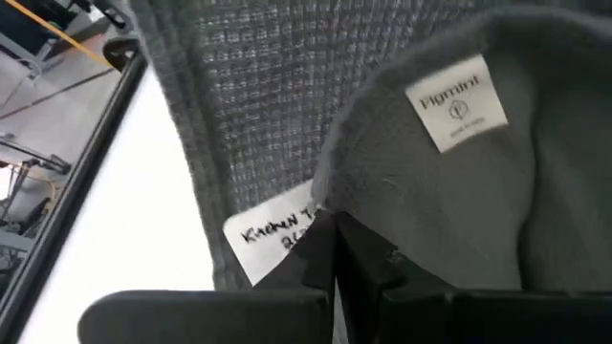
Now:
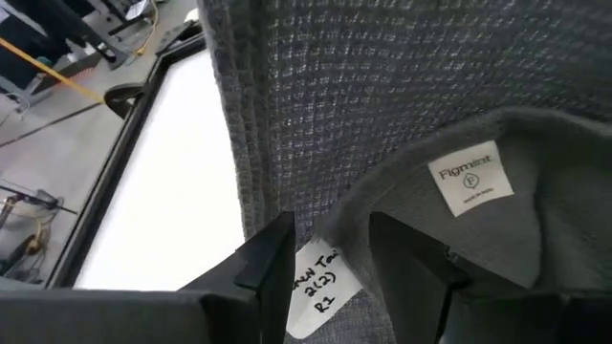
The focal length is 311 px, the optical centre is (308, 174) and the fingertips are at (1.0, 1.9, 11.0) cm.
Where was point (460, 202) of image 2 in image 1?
[446, 136]
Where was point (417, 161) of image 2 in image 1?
[393, 87]
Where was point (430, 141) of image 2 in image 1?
[406, 61]
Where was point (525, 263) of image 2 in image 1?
[515, 202]
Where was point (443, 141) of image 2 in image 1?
[421, 59]
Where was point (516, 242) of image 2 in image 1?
[507, 179]
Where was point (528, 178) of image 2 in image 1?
[525, 102]
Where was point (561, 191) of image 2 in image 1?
[558, 118]
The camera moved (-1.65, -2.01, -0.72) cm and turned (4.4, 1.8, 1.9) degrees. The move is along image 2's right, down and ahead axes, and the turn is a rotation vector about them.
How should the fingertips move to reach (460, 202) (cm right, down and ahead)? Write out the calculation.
Same point in image 1: (446, 136)
Lens distortion: small
Corrected for the turn = (446, 136) rotated by (-4.4, -1.8, -1.9) degrees = (433, 156)
Parallax in y = 156 - 202 = -46 px
Pixels from centre = 156 - 174 = -18 px
Depth = (focal length · move down - pixels from centre · move ahead) / parallax = (311 · (-2.01) - (-18) · (-0.72)) / (-46) = (-625.11 - 12.96) / (-46) = -638.07 / (-46) = 13.9 cm
Right of the camera = (x - centre x) · depth / focal length = (460 - 308) · 13.9 / 311 = 6.8 cm
Down from the camera = (y - centre y) · depth / focal length = (202 - 174) · 13.9 / 311 = 1.3 cm
Offset = (right, down, depth) - fingertips = (6.8, 1.3, 13.9) - (1.0, 1.9, 11.0) = (5.8, -0.6, 2.9) cm
Between the fingers? no
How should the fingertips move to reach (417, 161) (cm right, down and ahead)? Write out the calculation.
Same point in image 1: (393, 87)
Lens distortion: small
Corrected for the turn = (393, 87) rotated by (-4.4, -1.8, -1.9) degrees = (379, 110)
Parallax in y = 110 - 161 = -51 px
Pixels from centre = 110 - 174 = -64 px
Depth = (focal length · move down - pixels from centre · move ahead) / parallax = (311 · (-2.01) - (-64) · (-0.72)) / (-51) = (-625.11 - 46.08) / (-51) = -671.19 / (-51) = 13.2 cm
Right of the camera = (x - centre x) · depth / focal length = (417 - 308) · 13.2 / 311 = 4.6 cm
Down from the camera = (y - centre y) · depth / focal length = (161 - 174) · 13.2 / 311 = -0.6 cm
Offset = (right, down, depth) - fingertips = (4.6, -0.6, 13.2) - (1.0, 1.9, 11.0) = (3.6, -2.5, 2.2) cm
Between the fingers? no
